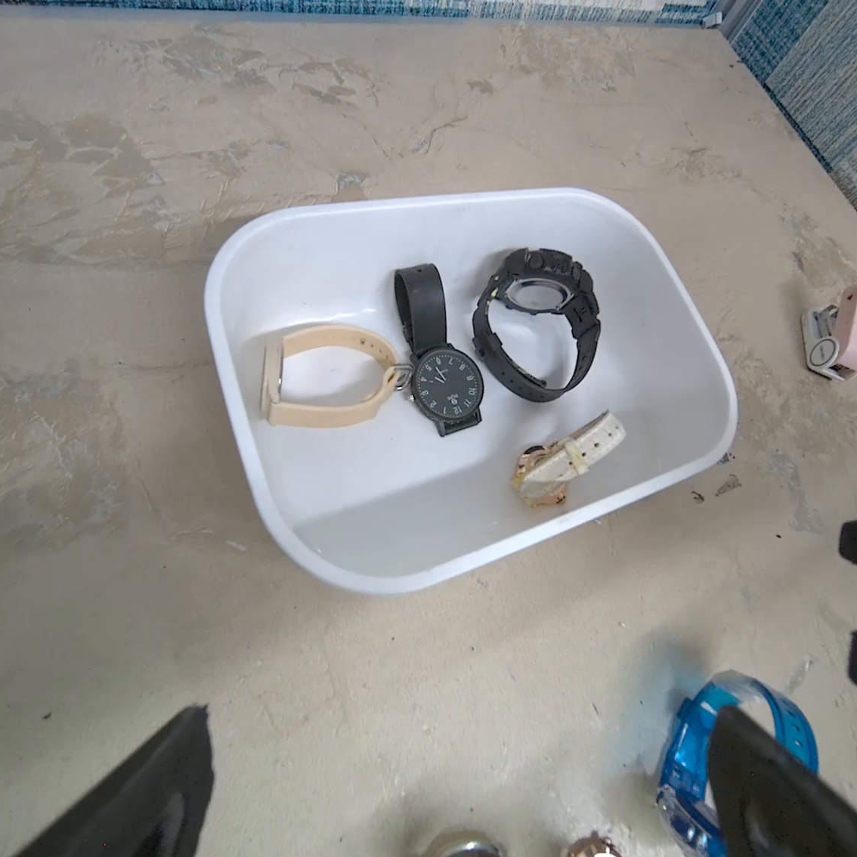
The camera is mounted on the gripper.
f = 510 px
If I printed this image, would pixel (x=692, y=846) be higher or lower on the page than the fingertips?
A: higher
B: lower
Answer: B
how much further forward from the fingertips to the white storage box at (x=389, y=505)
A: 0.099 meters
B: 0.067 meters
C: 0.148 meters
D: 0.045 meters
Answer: C
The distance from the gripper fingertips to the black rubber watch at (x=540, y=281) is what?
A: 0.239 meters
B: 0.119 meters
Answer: A
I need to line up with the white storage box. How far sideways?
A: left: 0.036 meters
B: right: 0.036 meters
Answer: A
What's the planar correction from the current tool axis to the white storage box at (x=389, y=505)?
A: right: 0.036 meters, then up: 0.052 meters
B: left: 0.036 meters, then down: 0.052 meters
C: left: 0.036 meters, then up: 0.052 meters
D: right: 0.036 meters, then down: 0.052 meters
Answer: B
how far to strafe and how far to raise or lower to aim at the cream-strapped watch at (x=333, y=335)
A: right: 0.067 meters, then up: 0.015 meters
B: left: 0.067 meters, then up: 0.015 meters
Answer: B
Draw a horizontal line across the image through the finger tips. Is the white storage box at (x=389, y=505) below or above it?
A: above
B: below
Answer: A
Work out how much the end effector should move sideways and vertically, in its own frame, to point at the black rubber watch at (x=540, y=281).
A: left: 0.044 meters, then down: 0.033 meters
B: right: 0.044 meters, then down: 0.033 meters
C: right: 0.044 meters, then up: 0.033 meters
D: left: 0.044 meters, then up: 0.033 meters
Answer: C
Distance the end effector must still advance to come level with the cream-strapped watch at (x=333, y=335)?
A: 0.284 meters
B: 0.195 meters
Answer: B
